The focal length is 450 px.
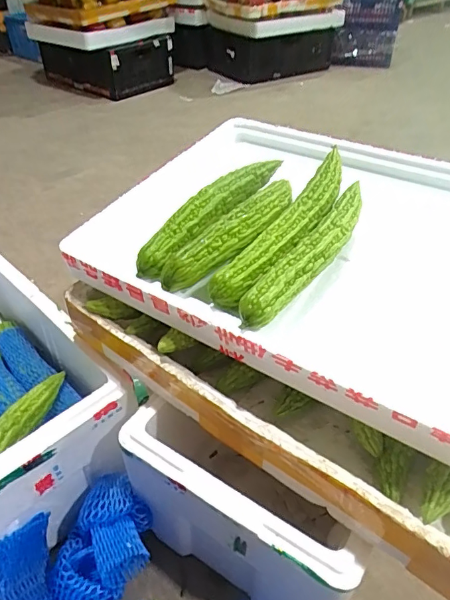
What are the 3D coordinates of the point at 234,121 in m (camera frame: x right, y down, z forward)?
(0.017, -0.316, 0.798)

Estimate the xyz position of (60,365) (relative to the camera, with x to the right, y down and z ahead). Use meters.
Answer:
(-0.263, 0.104, 0.717)

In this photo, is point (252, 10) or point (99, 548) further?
point (252, 10)

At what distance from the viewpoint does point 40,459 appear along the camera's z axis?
0.513 m

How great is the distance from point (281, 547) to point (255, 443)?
99 mm

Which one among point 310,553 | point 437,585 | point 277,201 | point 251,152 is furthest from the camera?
point 251,152

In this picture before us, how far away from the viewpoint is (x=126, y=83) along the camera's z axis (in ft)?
7.481

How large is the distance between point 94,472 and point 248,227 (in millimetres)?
381

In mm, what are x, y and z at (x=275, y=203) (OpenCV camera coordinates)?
(67, -126, 589)

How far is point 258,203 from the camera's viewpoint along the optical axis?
571 mm

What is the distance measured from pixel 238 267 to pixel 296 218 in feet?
0.374

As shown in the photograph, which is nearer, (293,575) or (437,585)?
(437,585)

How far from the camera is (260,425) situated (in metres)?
0.460

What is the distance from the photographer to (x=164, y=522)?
23.48 inches

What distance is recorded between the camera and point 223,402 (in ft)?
1.579

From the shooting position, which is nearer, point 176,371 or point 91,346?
point 176,371

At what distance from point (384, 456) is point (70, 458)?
0.368 metres

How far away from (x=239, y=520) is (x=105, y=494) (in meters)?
0.209

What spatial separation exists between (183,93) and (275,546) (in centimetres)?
234.0

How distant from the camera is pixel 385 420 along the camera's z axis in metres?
0.402

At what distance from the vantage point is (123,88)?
229.6 centimetres

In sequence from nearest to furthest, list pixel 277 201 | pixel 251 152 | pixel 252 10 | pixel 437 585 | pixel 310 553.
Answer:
pixel 437 585 → pixel 310 553 → pixel 277 201 → pixel 251 152 → pixel 252 10

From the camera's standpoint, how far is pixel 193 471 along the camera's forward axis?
0.485 metres
